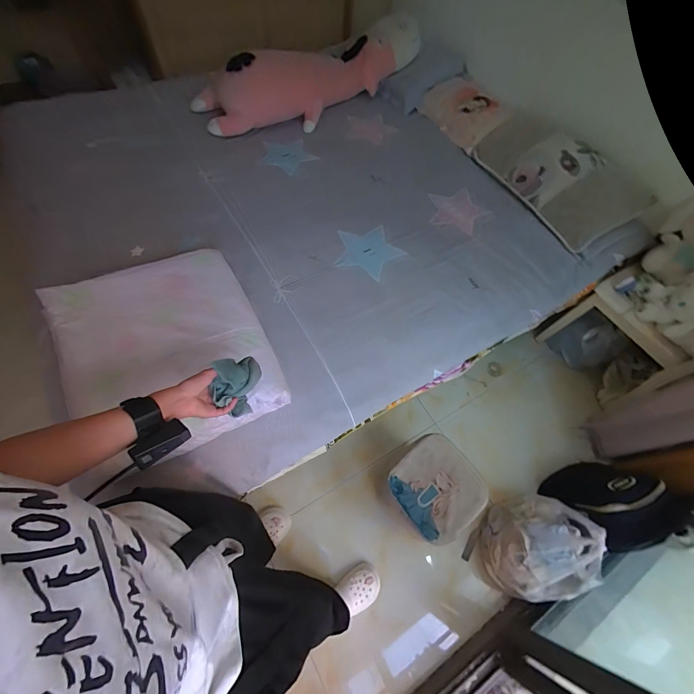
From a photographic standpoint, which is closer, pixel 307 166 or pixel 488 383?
pixel 307 166

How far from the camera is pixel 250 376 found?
1.918 ft

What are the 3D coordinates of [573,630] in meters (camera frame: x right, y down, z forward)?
(0.755, 0.945, 1.096)

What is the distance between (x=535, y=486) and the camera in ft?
4.215

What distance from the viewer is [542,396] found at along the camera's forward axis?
1.460 m

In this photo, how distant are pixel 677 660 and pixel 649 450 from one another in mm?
927

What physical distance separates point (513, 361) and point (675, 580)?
102.5 centimetres

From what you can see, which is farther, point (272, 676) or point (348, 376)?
point (348, 376)

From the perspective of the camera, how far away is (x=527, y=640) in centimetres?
94.4

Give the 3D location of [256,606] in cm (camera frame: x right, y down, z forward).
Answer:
(-11.8, 33.9, 43.0)

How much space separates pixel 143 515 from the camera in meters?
0.374

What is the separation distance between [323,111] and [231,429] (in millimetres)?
1266

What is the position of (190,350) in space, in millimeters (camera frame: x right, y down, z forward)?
(-365, 8, 767)

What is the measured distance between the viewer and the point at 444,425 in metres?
1.352

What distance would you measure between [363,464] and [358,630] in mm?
541

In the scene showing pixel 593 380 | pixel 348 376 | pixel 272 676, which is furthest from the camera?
pixel 593 380

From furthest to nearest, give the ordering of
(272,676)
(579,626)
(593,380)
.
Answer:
(593,380) → (579,626) → (272,676)

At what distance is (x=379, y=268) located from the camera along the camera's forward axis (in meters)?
1.078

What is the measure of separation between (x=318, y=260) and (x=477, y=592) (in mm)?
1261

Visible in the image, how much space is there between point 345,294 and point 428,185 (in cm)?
84.1

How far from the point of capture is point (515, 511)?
3.538 ft

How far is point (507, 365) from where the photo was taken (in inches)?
57.96

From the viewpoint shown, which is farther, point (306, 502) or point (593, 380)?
point (593, 380)
